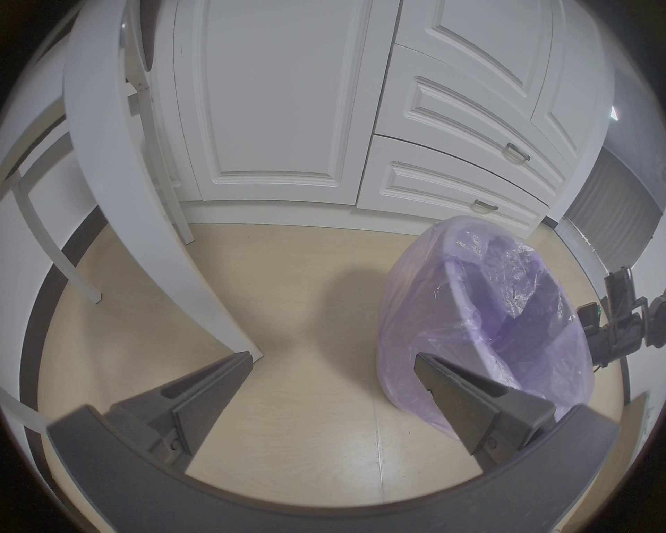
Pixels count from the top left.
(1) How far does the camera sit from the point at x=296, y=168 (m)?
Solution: 0.360
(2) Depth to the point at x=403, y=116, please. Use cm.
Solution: 27.3
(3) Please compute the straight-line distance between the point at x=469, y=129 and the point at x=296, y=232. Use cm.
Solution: 49.7
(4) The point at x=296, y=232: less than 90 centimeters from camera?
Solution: yes
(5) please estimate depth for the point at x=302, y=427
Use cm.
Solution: 21.4
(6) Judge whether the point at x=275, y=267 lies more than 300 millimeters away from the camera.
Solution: yes
